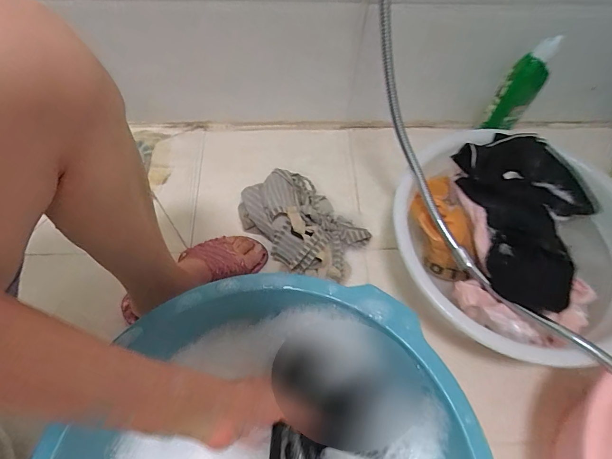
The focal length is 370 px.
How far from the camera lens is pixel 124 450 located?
39.0 cm

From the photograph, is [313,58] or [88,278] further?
[313,58]

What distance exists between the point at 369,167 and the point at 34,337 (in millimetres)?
601

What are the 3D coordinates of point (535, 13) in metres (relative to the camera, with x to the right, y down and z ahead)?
(0.338, -0.317, 0.538)

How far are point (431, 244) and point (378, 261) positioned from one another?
0.370ft

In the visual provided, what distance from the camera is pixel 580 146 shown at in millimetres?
778

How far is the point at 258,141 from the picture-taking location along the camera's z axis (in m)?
0.75

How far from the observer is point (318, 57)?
70.4cm

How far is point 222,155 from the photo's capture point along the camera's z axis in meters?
0.73

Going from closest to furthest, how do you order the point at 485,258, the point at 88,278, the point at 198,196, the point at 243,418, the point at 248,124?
the point at 243,418 < the point at 485,258 < the point at 88,278 < the point at 198,196 < the point at 248,124

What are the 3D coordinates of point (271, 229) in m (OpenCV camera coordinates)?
(-0.054, 0.000, 0.579)

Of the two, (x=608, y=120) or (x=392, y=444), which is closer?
(x=392, y=444)

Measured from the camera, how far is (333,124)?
77.8 cm

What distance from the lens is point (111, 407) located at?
0.26 meters

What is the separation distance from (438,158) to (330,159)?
0.727ft

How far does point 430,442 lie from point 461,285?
0.641 ft

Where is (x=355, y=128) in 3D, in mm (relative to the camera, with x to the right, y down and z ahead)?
(104, -211, 766)

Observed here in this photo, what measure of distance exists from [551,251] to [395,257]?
0.738 ft

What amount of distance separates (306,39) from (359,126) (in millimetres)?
201

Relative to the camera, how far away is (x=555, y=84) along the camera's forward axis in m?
0.69

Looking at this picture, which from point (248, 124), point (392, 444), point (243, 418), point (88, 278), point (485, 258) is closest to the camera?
point (243, 418)

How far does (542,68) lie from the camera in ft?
1.82

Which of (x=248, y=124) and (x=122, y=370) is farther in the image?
(x=248, y=124)
